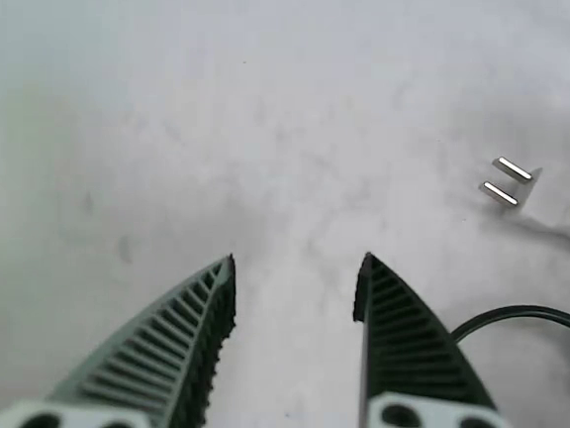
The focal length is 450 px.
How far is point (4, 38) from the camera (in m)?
0.229
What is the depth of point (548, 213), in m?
0.180
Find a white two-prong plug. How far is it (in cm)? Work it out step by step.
Position in the image: (540, 204)
Opposite edges: (525, 225), (539, 168)
Apparent size = √((539 − 525)² + (225 − 168)²) = 59 px
Actual size ≈ 2.4 cm
Distance = focal length × actual size ÷ apparent size = 450 × 2.4 ÷ 59 = 18.3 cm
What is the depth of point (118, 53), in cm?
22.1
